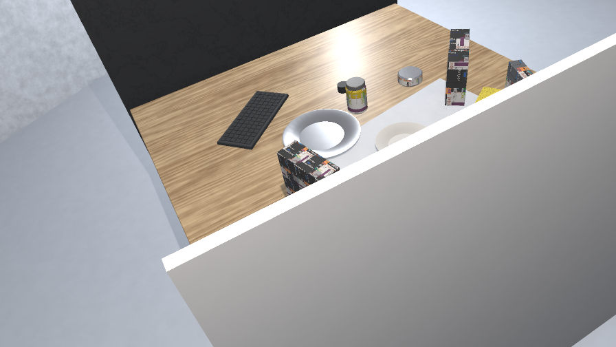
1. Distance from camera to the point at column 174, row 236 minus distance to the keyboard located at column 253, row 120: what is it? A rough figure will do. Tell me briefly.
About 0.8 meters further away.
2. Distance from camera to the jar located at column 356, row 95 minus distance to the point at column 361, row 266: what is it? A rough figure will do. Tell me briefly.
About 0.8 meters further away.
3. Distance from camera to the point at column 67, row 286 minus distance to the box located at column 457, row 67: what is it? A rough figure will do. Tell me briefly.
About 0.8 meters further away.
